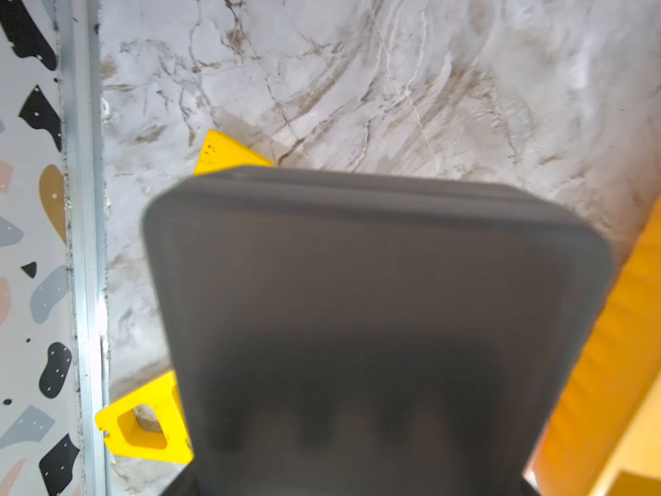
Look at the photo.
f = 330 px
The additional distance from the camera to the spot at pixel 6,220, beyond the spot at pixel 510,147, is 75 mm.
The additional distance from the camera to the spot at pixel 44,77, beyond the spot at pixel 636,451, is 70 mm.
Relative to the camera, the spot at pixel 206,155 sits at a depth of 190 mm.
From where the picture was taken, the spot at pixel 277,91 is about 192 mm away.
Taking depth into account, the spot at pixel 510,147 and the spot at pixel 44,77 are 320 mm apart.
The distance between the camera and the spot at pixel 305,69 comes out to 187 mm.
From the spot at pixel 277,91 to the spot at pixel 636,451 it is 300 mm.
